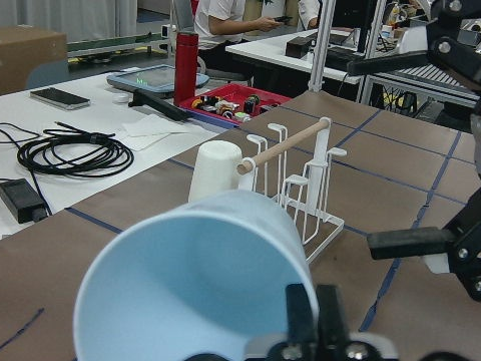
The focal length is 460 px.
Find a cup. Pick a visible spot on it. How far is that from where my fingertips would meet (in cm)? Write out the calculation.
Where the fingertips would meet: pixel (319, 313), depth ≈ 16.0 cm
Cup: pixel (187, 284), depth ≈ 20.5 cm
Ahead = object depth − fingertip depth = 20.5 − 16.0 = 4.5 cm
Right of the fingertips ≈ -5.4 cm
Down from the fingertips ≈ 0.3 cm
Straight-line distance = √(ahead² + right² + down²) = √(4.5² + (-5.4)² + 0.3²) = 7.0 cm
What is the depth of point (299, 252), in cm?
16.6
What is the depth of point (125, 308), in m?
0.172
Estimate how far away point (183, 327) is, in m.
0.190
